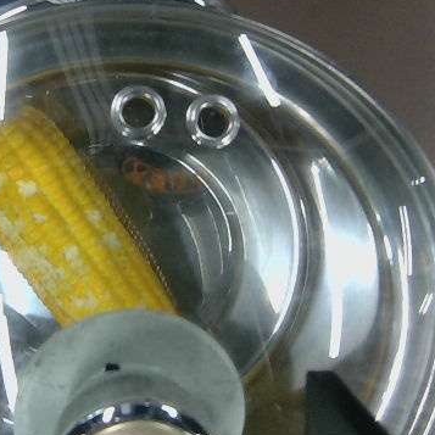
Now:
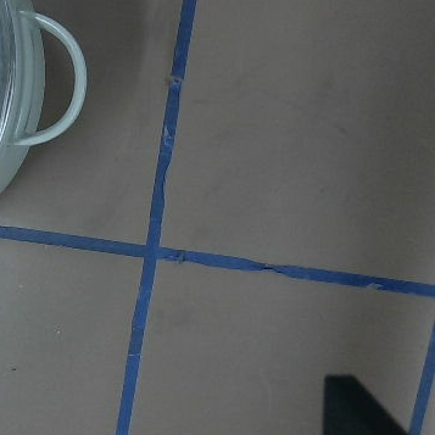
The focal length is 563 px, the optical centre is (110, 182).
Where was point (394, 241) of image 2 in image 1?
out of view
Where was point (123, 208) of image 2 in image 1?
hidden
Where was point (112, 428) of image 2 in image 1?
out of view
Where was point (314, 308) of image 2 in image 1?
out of view
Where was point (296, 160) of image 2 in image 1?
out of view
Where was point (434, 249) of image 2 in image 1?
out of view
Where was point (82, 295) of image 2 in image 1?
hidden
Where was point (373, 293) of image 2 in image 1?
out of view
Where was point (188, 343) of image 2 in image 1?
out of view
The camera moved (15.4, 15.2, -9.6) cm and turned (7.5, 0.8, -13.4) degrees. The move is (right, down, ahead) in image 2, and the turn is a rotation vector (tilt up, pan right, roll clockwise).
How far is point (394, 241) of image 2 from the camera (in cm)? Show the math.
In image 1: out of view, so can't triangulate
Depth ≈ 43.6 cm
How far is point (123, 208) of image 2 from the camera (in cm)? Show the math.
In image 1: hidden, so can't triangulate
Depth ≈ 43.1 cm
